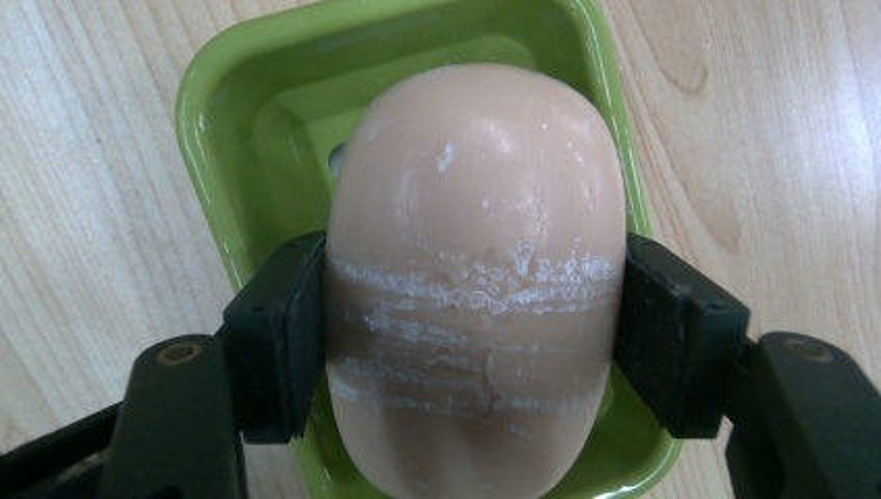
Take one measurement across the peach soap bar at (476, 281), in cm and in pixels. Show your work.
Actual span ≈ 5.6 cm
Edges: (327, 281), (622, 281)
Apparent span = 622 − 327 = 295 px
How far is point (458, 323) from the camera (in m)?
0.08
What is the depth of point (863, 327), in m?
0.15
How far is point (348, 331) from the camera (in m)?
0.09
